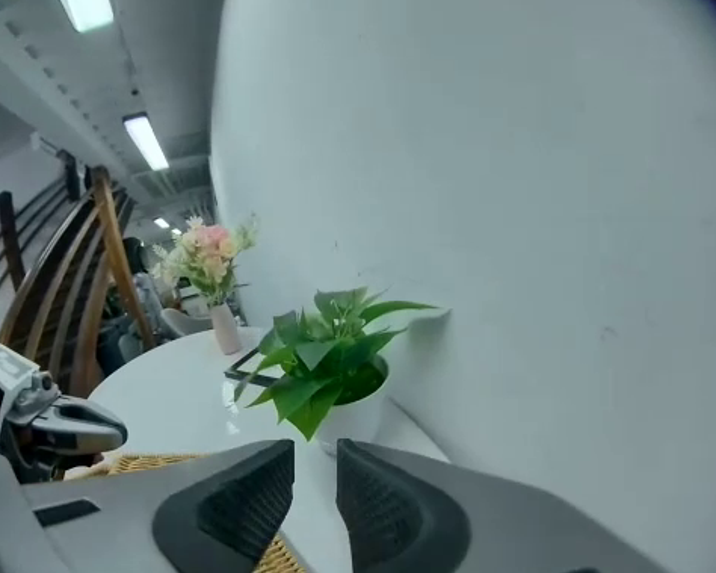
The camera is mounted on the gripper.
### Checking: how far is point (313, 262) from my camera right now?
46.3cm.

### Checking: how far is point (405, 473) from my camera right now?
6.5cm.

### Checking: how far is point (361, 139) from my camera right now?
26.7cm.

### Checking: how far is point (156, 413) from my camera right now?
28.8cm.

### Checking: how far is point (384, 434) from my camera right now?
25.3cm.

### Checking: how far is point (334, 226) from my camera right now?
36.8cm.

